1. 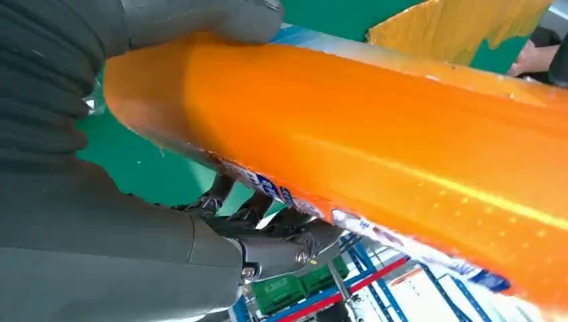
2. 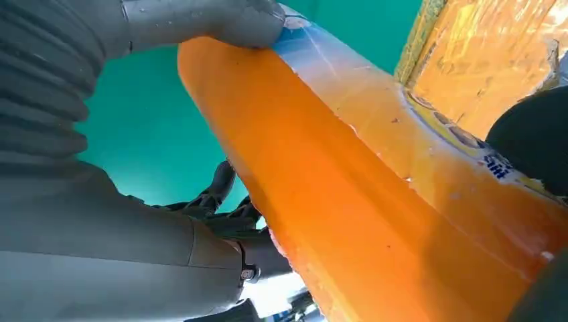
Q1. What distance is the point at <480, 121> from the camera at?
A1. Seen from the camera, the point at <480, 121> lies at a depth of 55.4 cm.

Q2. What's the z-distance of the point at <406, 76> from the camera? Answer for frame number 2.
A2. The point at <406, 76> appears at a camera distance of 42.0 cm.

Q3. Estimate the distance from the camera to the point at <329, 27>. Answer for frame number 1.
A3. The distance between the lens and the point at <329, 27> is 41.0 cm.

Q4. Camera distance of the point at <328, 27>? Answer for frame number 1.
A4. The distance from the camera to the point at <328, 27> is 40.9 cm.

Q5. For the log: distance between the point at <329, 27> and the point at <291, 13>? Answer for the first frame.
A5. Between the point at <329, 27> and the point at <291, 13>, the distance is 6.8 cm.

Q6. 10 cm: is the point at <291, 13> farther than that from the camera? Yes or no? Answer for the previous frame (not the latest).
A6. yes

